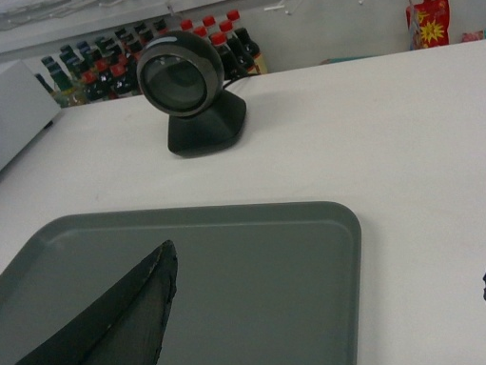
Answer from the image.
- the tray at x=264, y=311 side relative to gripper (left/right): Left
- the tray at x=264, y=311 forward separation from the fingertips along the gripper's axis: 0.11 metres
